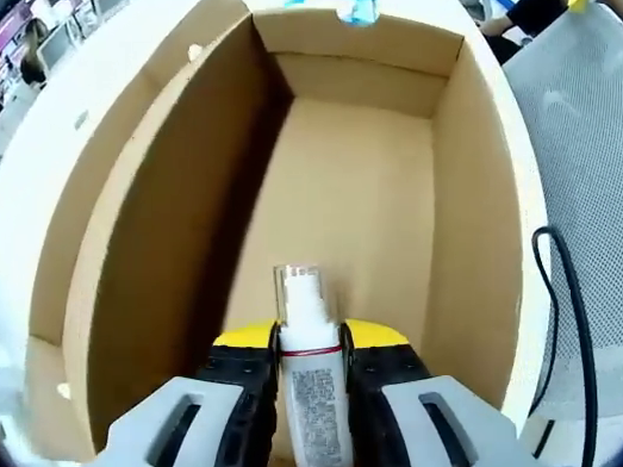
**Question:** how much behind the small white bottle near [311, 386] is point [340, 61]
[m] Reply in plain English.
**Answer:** Depth difference is 0.062 m.

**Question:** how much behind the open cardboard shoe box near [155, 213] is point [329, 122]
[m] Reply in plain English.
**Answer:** Depth difference is 0.091 m.

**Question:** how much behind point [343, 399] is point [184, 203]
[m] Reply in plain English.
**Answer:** Depth difference is 0.030 m.

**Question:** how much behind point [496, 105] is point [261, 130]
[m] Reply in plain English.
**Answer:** Depth difference is 0.103 m.

